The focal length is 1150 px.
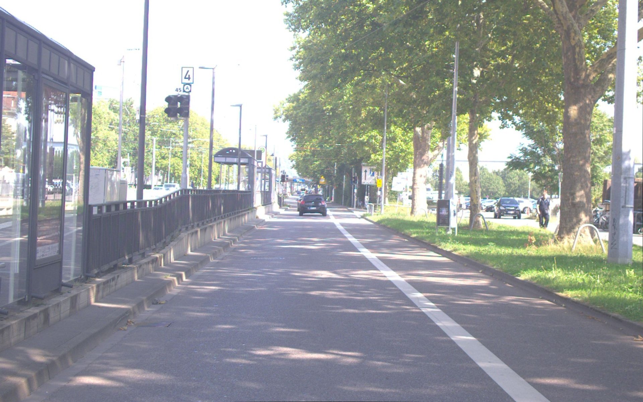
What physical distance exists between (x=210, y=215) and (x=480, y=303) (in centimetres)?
1515

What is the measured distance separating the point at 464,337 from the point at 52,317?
409 centimetres

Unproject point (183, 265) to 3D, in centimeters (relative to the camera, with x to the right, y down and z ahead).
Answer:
(-234, 116, 1973)

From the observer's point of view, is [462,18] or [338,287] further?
[462,18]

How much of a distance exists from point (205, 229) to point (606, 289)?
42.1 ft

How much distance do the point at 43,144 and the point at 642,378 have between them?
5.85 m

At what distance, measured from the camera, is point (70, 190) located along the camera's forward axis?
12201 mm

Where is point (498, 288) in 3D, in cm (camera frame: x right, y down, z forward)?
(276, 139, 1761)

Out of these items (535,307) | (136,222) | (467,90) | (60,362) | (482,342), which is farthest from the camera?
(467,90)

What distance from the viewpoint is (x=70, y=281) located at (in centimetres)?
1249

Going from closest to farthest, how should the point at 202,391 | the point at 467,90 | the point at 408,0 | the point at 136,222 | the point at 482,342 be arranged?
the point at 202,391
the point at 482,342
the point at 136,222
the point at 408,0
the point at 467,90

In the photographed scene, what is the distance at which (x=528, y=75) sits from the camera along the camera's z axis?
40.8 metres

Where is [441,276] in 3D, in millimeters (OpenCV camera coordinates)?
(2118, 1376, 19921)

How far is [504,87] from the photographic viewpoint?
4056cm

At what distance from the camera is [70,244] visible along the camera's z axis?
12.3 m

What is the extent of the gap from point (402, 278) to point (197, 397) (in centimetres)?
1118

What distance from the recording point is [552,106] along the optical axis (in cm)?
4828

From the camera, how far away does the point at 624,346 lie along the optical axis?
1110 centimetres

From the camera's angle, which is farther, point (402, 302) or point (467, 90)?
point (467, 90)

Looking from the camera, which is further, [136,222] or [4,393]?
[136,222]

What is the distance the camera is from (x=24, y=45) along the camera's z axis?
10.1 metres

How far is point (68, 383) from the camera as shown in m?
8.67

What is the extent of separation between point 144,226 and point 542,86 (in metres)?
24.9
